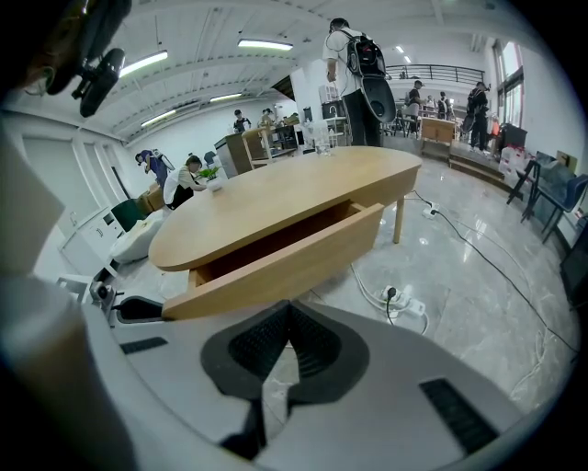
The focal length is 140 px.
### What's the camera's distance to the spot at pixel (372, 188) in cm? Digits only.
28

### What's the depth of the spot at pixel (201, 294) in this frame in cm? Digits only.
15

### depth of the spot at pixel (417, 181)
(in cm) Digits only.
115

